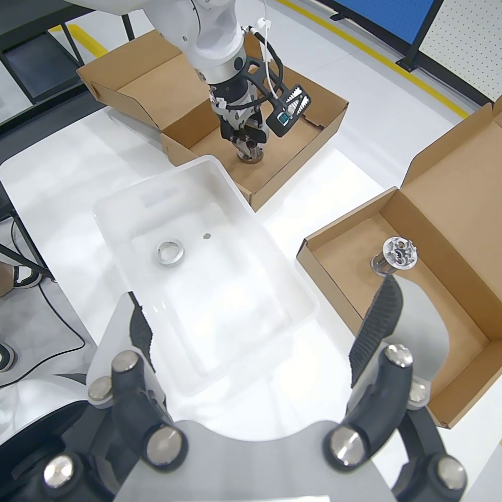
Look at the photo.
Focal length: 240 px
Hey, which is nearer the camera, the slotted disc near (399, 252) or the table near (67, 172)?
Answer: slotted disc
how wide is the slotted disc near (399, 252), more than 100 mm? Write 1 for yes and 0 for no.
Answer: 0
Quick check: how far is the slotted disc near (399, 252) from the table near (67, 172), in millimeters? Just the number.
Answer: 638
